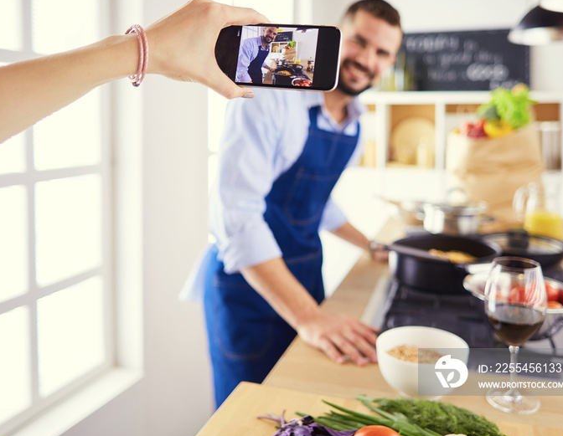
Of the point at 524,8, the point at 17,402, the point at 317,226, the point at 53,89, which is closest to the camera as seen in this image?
the point at 53,89

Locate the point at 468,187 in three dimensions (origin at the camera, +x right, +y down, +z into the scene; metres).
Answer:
(0.83, -0.13, 2.42)

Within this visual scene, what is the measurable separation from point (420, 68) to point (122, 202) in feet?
9.55

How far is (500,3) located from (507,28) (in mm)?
184

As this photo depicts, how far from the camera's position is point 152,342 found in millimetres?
1880

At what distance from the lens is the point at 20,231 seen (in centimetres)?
142

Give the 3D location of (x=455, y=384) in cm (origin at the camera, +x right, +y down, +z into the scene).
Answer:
(28, 27, 87)

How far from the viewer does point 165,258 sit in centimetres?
192

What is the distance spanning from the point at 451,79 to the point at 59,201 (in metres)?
3.19

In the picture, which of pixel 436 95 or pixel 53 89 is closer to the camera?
pixel 53 89

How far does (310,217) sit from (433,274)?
1.44 feet

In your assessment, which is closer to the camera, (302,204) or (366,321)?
(366,321)

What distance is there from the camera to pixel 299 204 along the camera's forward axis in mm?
1565

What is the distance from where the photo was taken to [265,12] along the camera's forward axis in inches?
119

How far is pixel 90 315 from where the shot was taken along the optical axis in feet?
5.63

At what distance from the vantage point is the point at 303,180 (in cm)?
152

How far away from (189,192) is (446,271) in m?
1.09

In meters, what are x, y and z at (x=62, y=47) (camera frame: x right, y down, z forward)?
(-0.61, -0.47, 1.52)

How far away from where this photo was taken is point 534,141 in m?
2.34

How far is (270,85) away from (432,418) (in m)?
0.48

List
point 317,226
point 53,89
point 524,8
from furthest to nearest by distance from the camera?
point 524,8
point 317,226
point 53,89

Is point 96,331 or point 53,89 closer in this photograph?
point 53,89

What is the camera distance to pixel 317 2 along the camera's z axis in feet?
12.4
